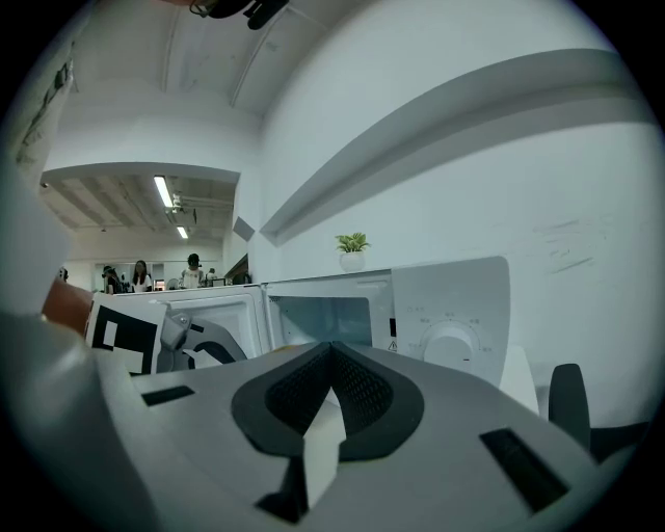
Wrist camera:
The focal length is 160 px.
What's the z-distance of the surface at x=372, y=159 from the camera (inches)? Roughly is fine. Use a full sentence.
The surface at x=372, y=159 appears at a camera distance of 23 in.
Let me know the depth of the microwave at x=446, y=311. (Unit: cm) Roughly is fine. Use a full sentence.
The depth of the microwave at x=446, y=311 is 11 cm.
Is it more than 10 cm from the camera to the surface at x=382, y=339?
Yes.
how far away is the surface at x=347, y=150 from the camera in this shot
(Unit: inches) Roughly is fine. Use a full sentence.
The surface at x=347, y=150 appears at a camera distance of 21 in.
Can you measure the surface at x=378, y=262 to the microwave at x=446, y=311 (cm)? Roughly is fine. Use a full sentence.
The real-world distance between the surface at x=378, y=262 and the microwave at x=446, y=311 is approximately 52 cm.
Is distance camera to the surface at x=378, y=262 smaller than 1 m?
Yes.
